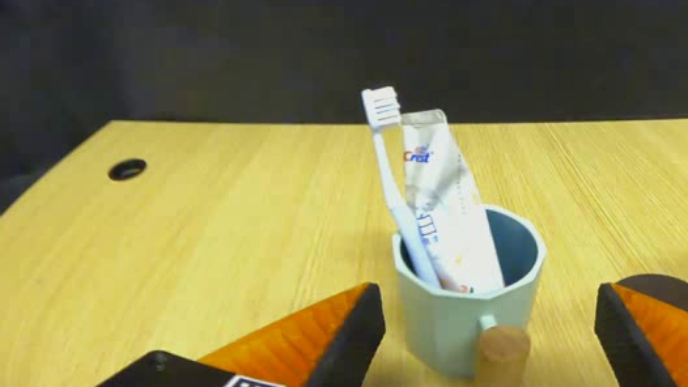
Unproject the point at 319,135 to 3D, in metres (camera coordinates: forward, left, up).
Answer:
(0.578, 0.035, 0.089)

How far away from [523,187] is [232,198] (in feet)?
1.079

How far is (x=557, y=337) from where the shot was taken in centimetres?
26.8

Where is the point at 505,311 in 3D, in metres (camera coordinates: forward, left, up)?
(0.193, -0.075, -0.070)

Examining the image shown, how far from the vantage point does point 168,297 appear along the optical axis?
0.351 meters

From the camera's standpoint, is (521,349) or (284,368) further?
(521,349)

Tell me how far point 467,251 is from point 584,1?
397 millimetres

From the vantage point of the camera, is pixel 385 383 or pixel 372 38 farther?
pixel 372 38

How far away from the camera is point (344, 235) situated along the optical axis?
0.407 m

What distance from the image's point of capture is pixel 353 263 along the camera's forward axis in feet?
1.229

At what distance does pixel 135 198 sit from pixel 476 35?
19.07 inches

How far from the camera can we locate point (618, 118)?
50.1 centimetres

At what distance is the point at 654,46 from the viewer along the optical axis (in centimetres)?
40.6

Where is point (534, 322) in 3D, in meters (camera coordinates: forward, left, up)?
(0.285, -0.133, -0.119)

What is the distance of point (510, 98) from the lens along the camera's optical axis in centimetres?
50.6

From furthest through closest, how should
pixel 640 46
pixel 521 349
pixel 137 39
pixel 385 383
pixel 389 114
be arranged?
1. pixel 137 39
2. pixel 640 46
3. pixel 385 383
4. pixel 389 114
5. pixel 521 349

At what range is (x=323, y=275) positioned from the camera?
0.366m

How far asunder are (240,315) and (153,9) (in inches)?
17.87

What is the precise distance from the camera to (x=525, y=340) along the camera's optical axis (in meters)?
0.163

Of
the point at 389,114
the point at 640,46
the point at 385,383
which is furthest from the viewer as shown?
the point at 640,46

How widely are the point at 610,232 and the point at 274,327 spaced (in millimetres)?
351

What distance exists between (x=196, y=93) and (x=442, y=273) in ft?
1.653

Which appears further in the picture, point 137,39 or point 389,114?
point 137,39
